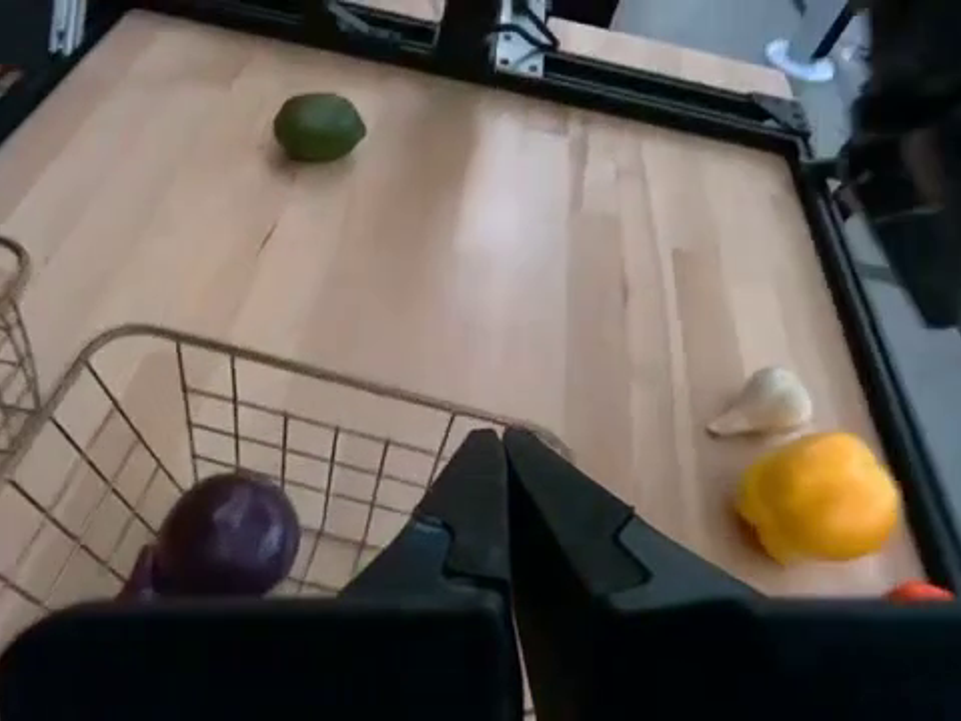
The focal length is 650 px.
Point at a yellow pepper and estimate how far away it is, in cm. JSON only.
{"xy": [817, 501], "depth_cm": 36.5}
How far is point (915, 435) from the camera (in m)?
0.477
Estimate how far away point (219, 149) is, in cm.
56.9
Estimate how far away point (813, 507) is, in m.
0.365
